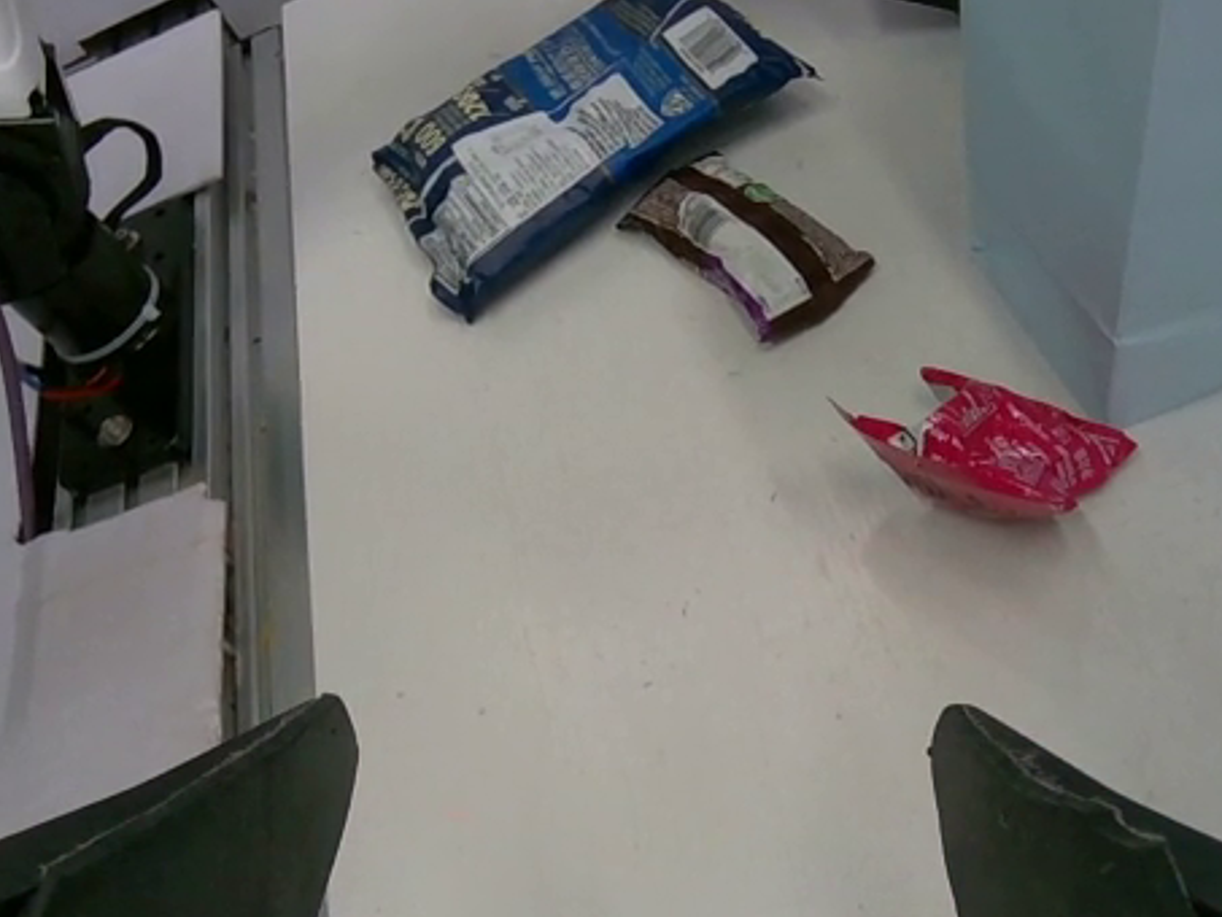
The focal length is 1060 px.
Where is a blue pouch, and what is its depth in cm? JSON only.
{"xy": [513, 163], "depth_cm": 49.8}
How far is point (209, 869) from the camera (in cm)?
10.5
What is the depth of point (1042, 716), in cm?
34.6
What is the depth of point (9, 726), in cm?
46.7
